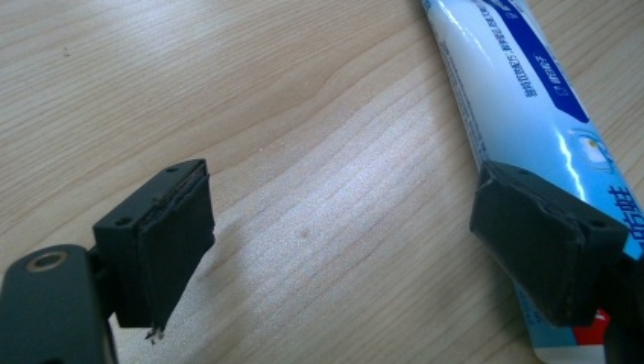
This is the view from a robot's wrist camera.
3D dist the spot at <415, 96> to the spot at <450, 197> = 2.0 in
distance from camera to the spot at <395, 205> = 5.0 in
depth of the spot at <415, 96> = 5.9 in
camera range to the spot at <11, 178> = 4.8 in
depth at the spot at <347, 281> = 4.5 in
